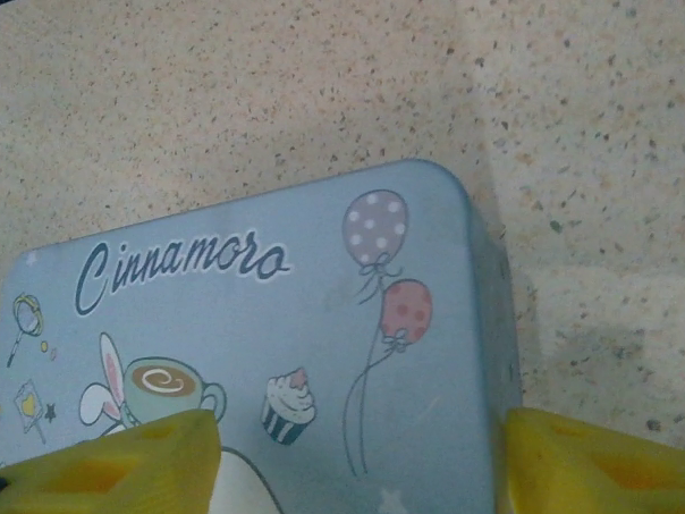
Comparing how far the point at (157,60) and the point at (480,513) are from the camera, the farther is the point at (157,60).
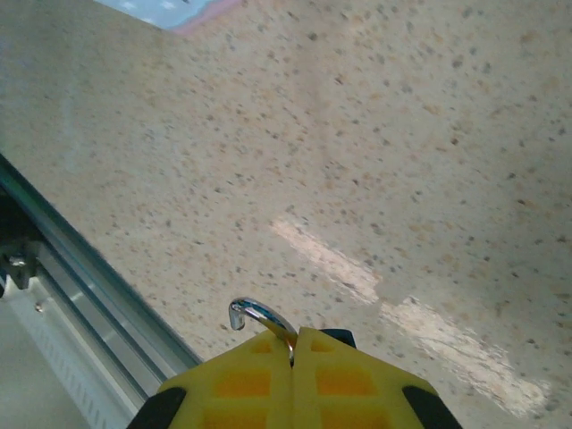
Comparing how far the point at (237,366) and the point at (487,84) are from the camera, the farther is the point at (487,84).
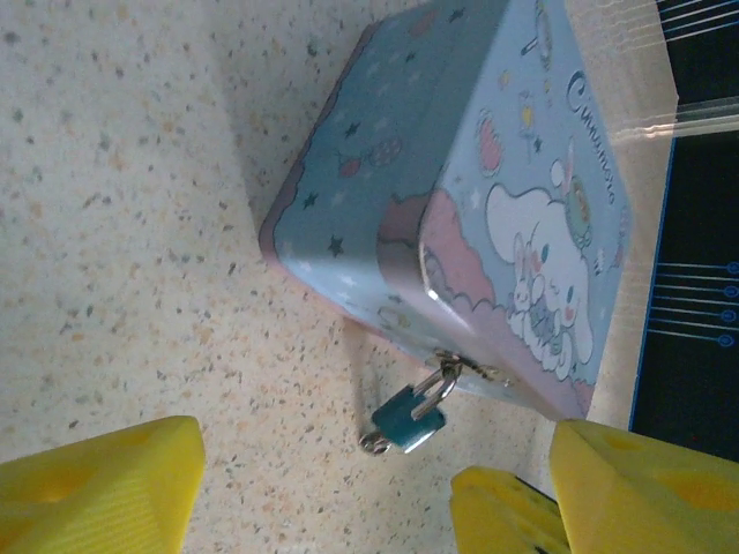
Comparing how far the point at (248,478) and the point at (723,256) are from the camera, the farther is the point at (723,256).
